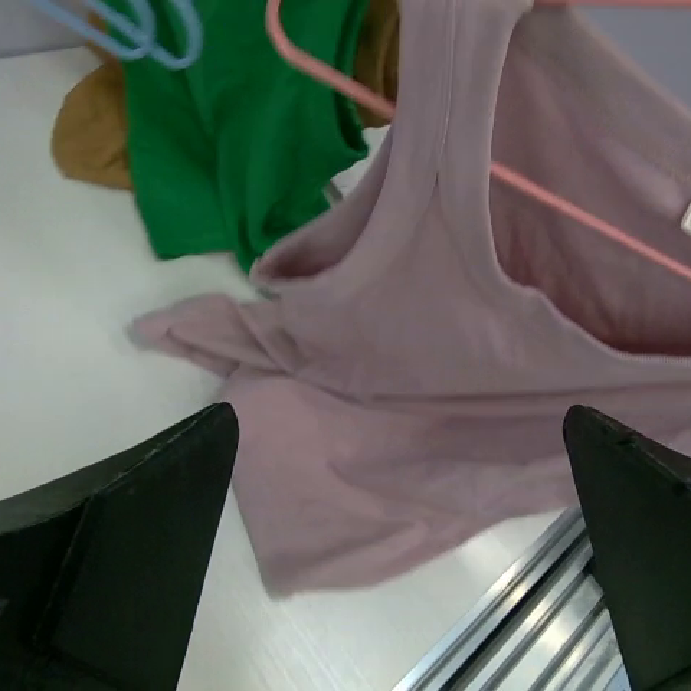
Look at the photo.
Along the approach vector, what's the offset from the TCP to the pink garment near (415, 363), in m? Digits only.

0.150

